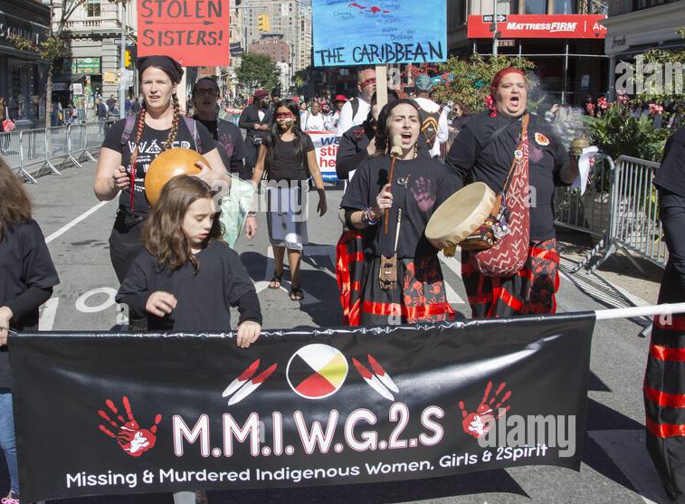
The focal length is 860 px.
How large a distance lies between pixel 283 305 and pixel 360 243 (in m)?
3.02

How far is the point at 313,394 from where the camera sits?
3.62m

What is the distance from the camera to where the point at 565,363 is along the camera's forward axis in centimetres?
391

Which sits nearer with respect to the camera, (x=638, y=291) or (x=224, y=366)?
(x=224, y=366)

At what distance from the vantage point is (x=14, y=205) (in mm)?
3427

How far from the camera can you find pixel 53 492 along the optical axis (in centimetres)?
349

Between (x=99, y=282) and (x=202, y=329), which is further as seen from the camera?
(x=99, y=282)

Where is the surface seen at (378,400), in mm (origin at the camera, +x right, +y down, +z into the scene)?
(149, 630, 3680)

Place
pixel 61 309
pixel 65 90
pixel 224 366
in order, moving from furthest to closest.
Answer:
pixel 65 90 > pixel 61 309 > pixel 224 366

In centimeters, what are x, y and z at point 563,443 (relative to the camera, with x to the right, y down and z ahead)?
(97, 85, 393)

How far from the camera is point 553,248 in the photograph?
5.36 meters

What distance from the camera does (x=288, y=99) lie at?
9167mm

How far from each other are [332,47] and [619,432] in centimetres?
780

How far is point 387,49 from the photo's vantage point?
38.4 ft

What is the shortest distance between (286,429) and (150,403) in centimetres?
58

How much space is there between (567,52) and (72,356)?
41.8 m

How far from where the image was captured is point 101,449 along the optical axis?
138 inches

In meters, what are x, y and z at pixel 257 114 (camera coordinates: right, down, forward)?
(-1.67, -2.70, 16.69)

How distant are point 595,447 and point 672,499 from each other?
2.64 ft

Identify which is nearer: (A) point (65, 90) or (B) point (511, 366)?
(B) point (511, 366)

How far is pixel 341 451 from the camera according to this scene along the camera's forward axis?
3680 mm

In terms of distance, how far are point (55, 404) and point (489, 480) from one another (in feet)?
7.35

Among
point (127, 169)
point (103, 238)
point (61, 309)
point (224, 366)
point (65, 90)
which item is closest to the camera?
point (224, 366)
